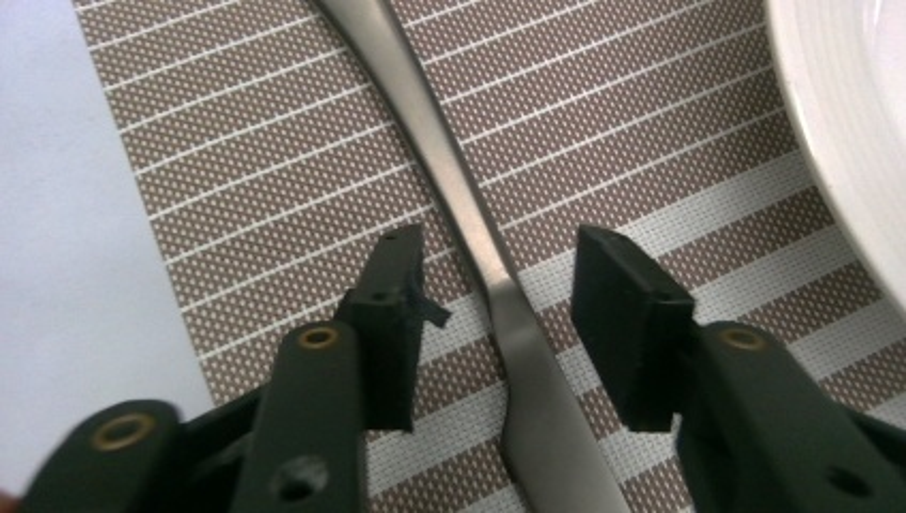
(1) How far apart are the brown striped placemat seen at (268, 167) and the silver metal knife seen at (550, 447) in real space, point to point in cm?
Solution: approximately 10.1 cm
